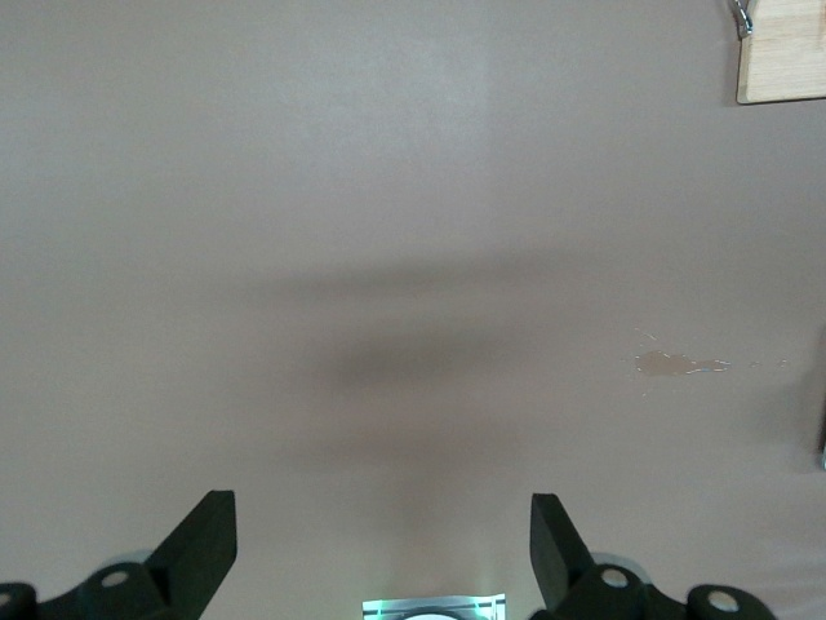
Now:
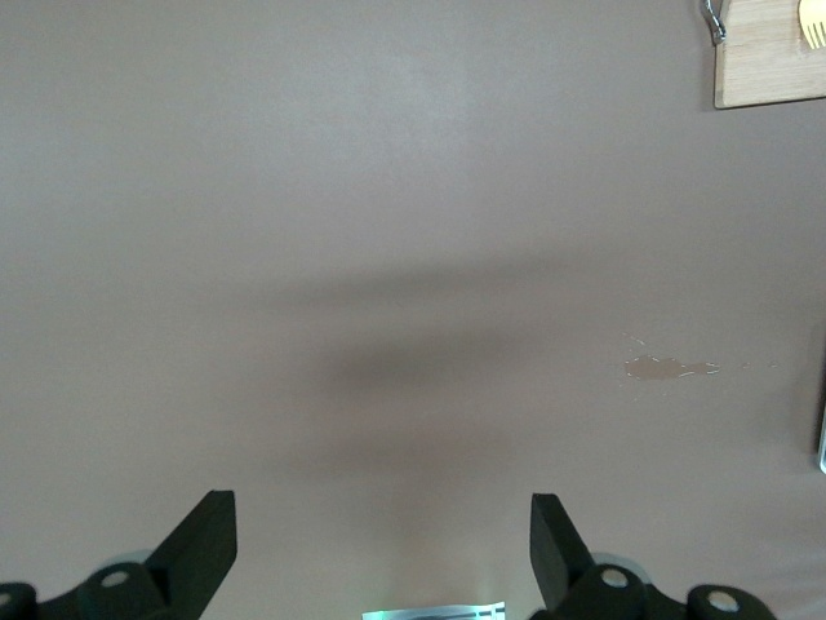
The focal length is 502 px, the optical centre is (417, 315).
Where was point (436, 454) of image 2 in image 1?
[443, 444]
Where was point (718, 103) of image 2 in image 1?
[740, 99]
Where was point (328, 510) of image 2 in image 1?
[332, 498]
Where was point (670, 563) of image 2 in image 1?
[671, 559]
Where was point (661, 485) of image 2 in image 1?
[666, 481]
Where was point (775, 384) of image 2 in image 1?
[783, 383]
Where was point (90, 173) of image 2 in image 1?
[102, 149]
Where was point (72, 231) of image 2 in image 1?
[81, 208]
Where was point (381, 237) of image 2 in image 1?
[396, 223]
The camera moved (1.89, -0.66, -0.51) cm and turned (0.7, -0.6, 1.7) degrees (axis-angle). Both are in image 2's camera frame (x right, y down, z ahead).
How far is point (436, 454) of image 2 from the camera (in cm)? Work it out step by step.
Same point in image 1: (443, 444)
Lens distortion: small
Without the rotation = (443, 444) rotated by (-0.7, 0.6, -1.7) degrees = (452, 450)
Disparity in x = 452 - 436 = 16 px
Pixels from centre = 452 - 417 = 35 px
Depth = (focal length * move right - pixels from centre * move ahead) / disparity = (502 * 1.89 - 35 * (-0.51)) / 16 = (948.78 - (-17.85)) / 16 = 966.63 / 16 = 60.4 cm
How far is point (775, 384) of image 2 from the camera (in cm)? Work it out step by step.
Same point in image 1: (783, 383)
Lens distortion: small
Without the rotation = (783, 383) rotated by (-0.7, 0.6, -1.7) degrees = (794, 379)
Disparity in x = 794 - 775 = 19 px
Pixels from centre = 794 - 417 = 377 px
Depth = (focal length * move right - pixels from centre * move ahead) / disparity = (502 * 1.89 - 377 * (-0.51)) / 19 = (948.78 - (-192.27)) / 19 = 1141.05 / 19 = 60.1 cm
